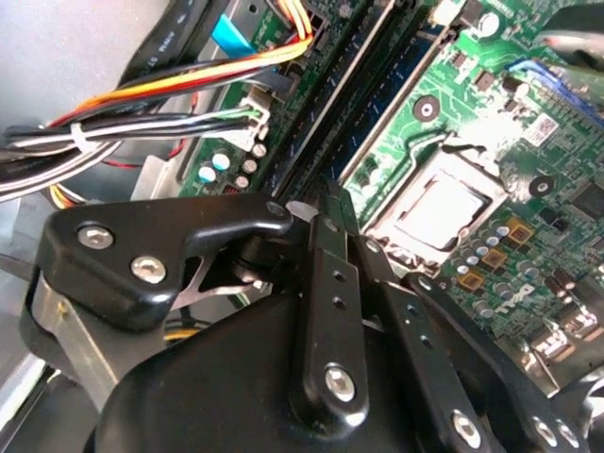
**What's the depth of pixel <406, 283> in this frame? Reply in plain English.**
The depth is 12.0 centimeters.

**Is pixel <408, 230> in excess of 10 centimeters from the lens?**
Yes.

**Could you estimate how far pixel <174, 377> is from the camera? Reply in plain English.**
Close to 6.1 centimeters.

**Is pixel <96, 188> out past 39 centimeters from the camera?**
No.

**Using depth, how far is pixel <96, 188> from pixel <174, 377>? Reply in plain English.**
That's roughly 17.1 centimeters.

